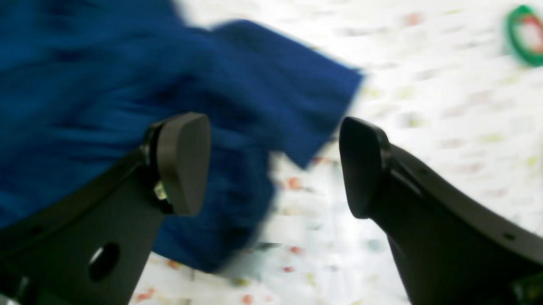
<question>Checking: how far is pixel column 81, row 27 from my camera right now in m? Return JSON.</question>
<answer>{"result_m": 0.224}</answer>
<question>the depth at pixel column 80, row 36 in m? Return JSON.</question>
<answer>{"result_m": 0.224}</answer>
<question>Report the depth value at pixel column 216, row 91. I need it in m. Return JSON.</question>
<answer>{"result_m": 0.205}</answer>
<question>Compare the depth of pixel column 327, row 131 and pixel column 166, row 170. Which is farther? Return JSON.</question>
<answer>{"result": "pixel column 327, row 131"}</answer>
<question>Determine whether pixel column 242, row 291 is positioned at a distance of less than 0.3 metres from the camera. Return JSON.</question>
<answer>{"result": true}</answer>
<question>What distance is pixel column 223, row 126 from the camera at in m? Return JSON.</question>
<answer>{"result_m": 0.210}</answer>
